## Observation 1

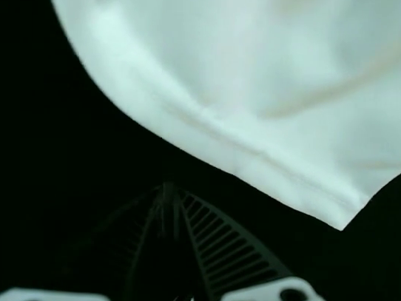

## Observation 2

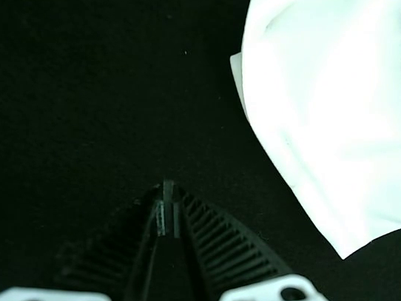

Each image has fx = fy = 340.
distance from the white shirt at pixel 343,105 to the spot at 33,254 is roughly 0.204 m
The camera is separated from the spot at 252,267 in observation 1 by 0.087 m.
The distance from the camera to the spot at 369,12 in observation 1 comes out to 0.127 m.
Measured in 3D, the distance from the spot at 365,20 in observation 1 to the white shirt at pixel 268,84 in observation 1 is 0.043 m.
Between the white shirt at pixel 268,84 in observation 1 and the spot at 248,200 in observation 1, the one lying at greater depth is the spot at 248,200 in observation 1.
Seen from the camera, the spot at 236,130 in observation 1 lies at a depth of 0.138 m.
